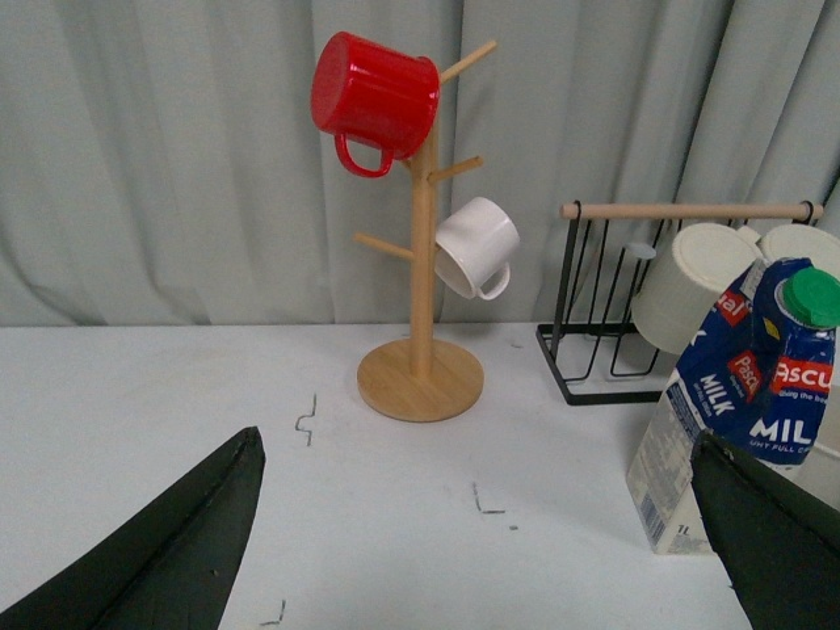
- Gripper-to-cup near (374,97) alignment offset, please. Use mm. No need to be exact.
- 38 mm to the left and 26 mm up
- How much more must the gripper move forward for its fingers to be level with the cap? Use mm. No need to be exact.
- 166 mm
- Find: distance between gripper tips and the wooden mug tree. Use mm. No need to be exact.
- 417 mm
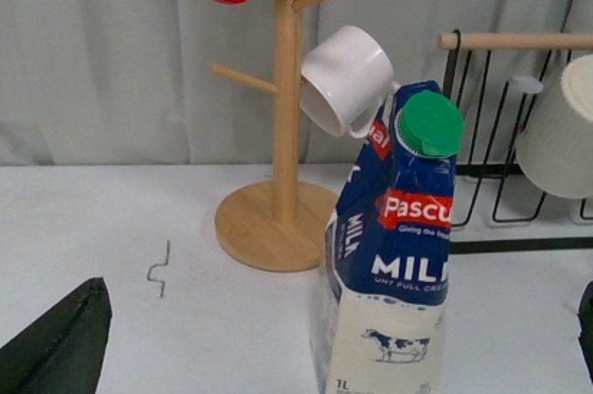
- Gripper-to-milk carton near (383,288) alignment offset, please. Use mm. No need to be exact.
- 44 mm to the right and 135 mm down
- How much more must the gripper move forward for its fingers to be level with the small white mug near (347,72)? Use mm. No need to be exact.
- 354 mm
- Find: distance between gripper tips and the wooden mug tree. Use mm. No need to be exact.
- 420 mm
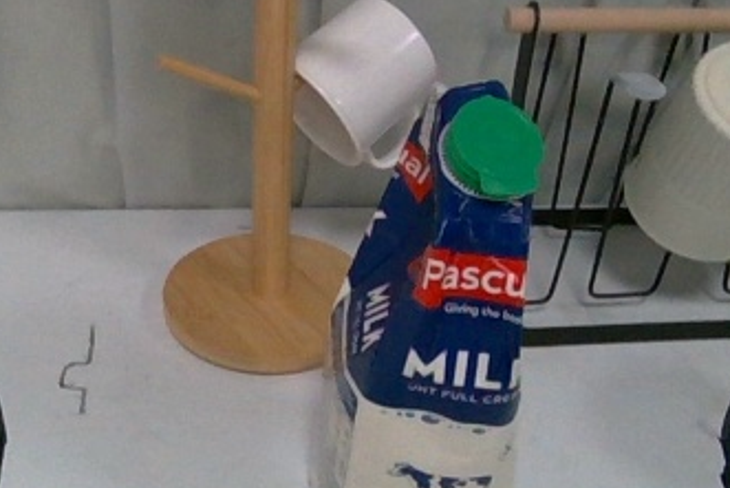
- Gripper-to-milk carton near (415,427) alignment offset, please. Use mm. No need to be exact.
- 43 mm to the right and 150 mm down
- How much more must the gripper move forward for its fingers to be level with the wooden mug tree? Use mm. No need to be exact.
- 347 mm
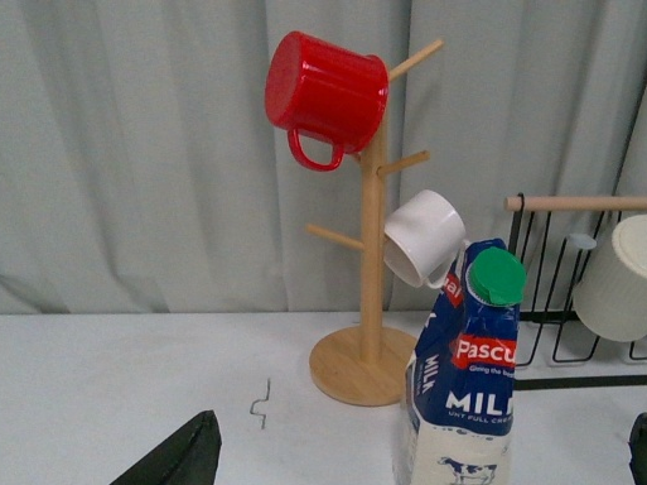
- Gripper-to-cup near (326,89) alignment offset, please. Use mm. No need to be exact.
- 38 mm to the left and 29 mm up
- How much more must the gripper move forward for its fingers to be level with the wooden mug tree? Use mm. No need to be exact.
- 347 mm
